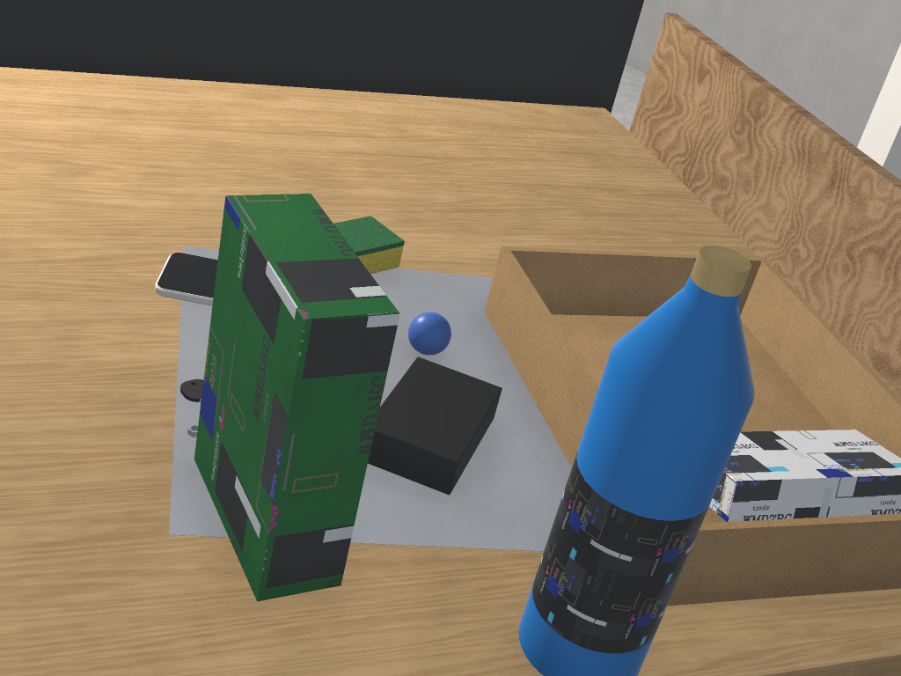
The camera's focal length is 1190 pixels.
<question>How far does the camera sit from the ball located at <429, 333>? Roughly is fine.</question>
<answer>107 centimetres.</answer>
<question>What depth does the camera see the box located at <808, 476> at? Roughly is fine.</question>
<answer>95 centimetres.</answer>
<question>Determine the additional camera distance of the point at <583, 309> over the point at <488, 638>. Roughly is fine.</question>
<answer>40 centimetres.</answer>
